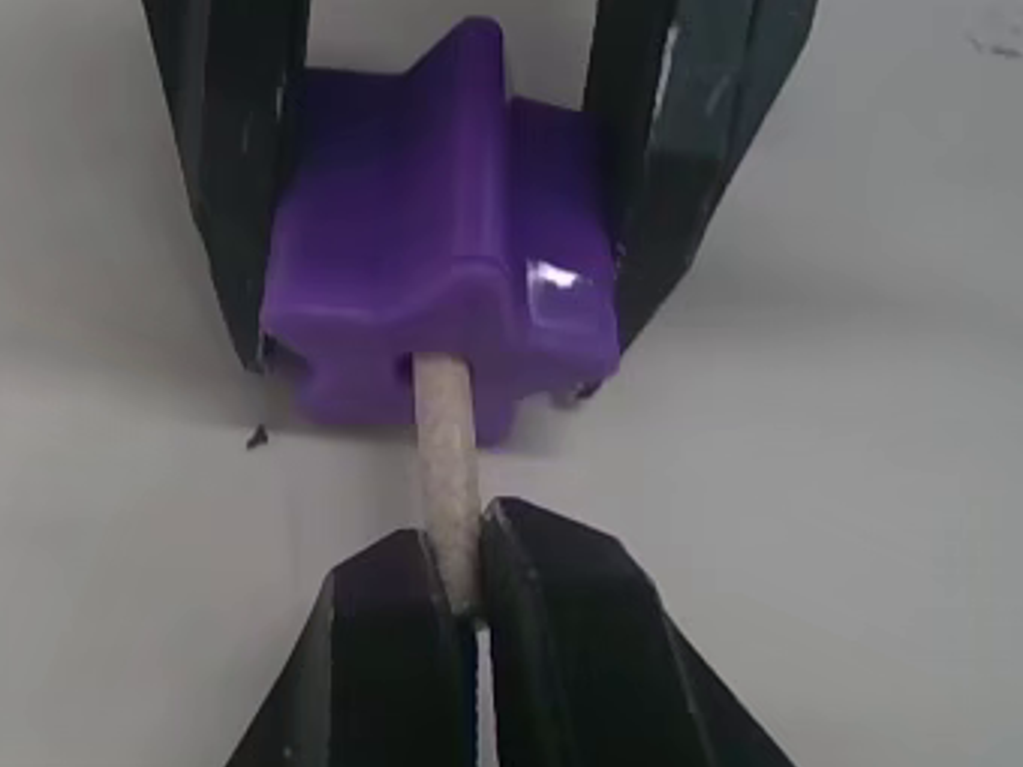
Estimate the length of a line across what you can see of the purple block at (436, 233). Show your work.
Actual size ~ 2.9 cm
Edges: (272, 246), (599, 221)
Size in the image = sqrt((599 - 272)**2 + (246 - 221)**2) = 328 px
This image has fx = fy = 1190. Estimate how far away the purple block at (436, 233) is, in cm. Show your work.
Depth = focal length * actual size / size in the image = 1190 * 2.9 / 328 = 10.5 cm
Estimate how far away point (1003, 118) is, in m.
0.149
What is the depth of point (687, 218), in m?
0.101
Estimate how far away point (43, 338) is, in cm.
11.6
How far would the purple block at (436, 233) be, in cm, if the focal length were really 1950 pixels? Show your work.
Depth = focal length * actual size / size in the image = 1950 * 2.9 / 328 = 17.2 cm
